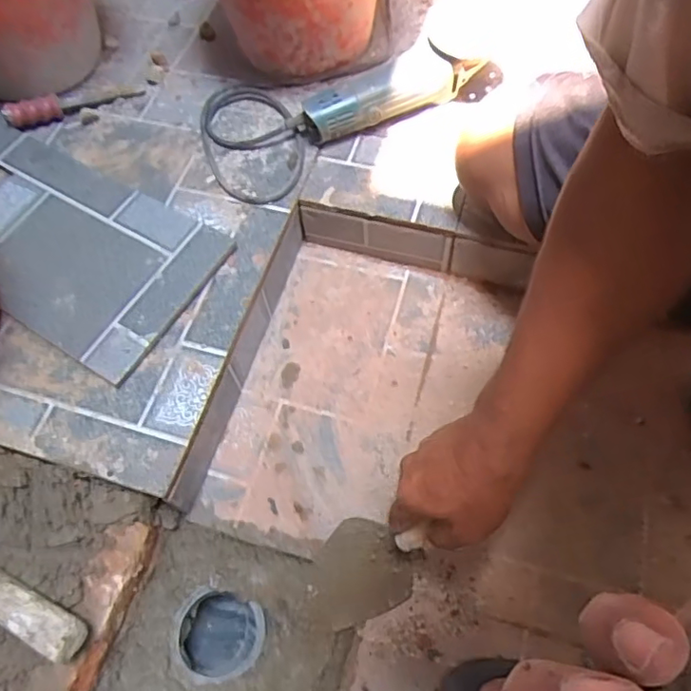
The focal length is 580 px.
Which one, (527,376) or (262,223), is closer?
(527,376)

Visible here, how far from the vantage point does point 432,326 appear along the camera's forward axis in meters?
0.706

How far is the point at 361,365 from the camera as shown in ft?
2.249

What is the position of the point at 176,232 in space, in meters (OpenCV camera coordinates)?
(-0.198, -0.132, 0.675)

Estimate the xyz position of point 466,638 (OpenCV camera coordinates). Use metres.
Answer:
(0.114, 0.276, 0.553)

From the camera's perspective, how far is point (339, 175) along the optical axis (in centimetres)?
71.4

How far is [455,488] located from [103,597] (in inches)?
13.99

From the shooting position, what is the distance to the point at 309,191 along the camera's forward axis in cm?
70.3

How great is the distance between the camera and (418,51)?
752 mm

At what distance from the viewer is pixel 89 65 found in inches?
32.91

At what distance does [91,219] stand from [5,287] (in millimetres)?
126

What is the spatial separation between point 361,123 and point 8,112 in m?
0.469

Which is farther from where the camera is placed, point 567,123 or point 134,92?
point 134,92

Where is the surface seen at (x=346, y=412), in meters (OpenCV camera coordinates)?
(0.001, 0.075, 0.659)

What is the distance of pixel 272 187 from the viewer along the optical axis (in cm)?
70.7

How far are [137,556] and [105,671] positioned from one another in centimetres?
11.2

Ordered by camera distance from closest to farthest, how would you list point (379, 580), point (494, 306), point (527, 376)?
point (527, 376), point (379, 580), point (494, 306)

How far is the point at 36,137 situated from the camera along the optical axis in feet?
2.524

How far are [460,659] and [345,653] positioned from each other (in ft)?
0.354

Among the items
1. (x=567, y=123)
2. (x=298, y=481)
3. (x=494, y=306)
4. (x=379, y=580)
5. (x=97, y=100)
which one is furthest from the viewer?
(x=97, y=100)

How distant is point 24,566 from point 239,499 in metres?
0.212

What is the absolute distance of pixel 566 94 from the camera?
502mm

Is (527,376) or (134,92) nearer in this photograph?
(527,376)
